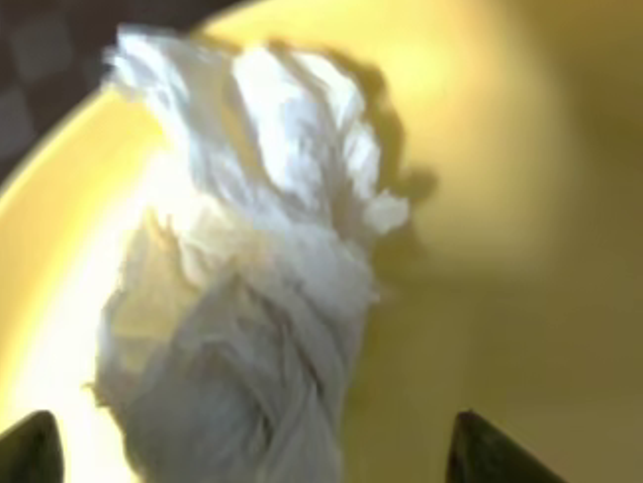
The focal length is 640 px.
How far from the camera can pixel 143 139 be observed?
10.2 centimetres

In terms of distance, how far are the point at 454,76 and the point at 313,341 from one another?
4.9 centimetres

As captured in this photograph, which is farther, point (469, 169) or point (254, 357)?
point (469, 169)

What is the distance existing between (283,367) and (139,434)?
22 millimetres

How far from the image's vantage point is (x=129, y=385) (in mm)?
89

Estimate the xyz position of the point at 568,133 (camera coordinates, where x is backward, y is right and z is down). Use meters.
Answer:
(-0.110, 0.040, -0.018)

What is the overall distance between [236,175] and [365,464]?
0.186 feet

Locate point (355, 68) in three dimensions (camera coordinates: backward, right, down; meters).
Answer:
(-0.105, 0.005, -0.028)

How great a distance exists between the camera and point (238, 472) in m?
0.090

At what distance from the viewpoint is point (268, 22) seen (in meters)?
0.101

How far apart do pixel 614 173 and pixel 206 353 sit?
7.4cm

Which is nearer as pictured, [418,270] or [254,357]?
[254,357]

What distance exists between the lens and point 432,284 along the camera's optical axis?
0.115m

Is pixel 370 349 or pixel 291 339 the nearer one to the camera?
pixel 291 339

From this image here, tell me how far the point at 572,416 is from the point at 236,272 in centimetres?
6.3

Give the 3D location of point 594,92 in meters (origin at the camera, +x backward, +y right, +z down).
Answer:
(-0.108, 0.043, -0.024)

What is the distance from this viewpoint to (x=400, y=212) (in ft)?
0.348

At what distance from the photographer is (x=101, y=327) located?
93mm

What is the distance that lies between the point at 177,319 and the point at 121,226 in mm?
22

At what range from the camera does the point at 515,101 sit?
4.25 inches

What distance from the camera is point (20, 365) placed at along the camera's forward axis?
10.6 cm
